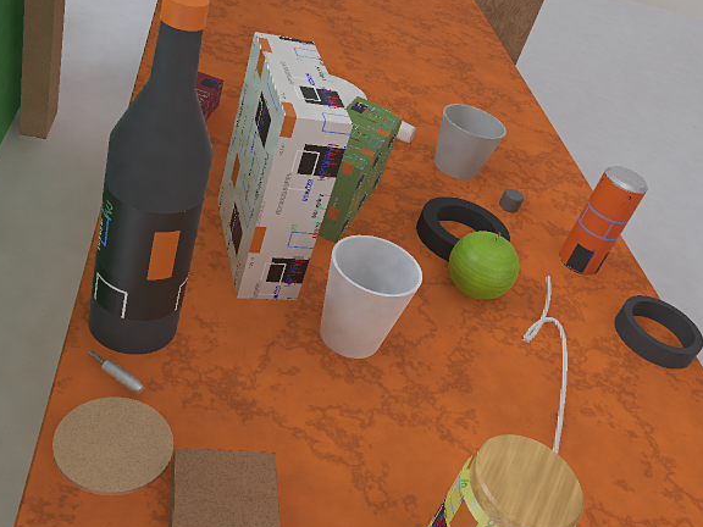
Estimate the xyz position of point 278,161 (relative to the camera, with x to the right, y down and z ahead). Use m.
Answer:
(-0.062, -0.087, 0.652)

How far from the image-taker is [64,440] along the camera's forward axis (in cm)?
56.6

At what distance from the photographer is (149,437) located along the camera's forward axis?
0.589 meters

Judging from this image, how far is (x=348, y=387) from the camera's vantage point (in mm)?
694

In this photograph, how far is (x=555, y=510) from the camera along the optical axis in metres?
0.475

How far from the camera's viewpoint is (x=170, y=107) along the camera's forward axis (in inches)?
20.94

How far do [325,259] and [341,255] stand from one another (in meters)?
0.118

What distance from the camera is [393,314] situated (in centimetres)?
68.8

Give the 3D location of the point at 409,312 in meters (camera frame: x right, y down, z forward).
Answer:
(0.060, 0.051, 0.802)

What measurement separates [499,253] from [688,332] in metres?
0.263

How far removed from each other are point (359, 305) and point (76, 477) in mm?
264

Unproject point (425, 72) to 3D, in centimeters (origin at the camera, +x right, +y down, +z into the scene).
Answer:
(12.9, -33.3, 133.3)

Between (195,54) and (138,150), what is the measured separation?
7.9cm

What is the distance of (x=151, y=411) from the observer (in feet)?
1.995

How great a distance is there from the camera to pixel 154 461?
0.574 m

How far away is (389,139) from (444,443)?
0.382 m

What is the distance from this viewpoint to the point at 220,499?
1.776ft

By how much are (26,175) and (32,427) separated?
2.552 feet
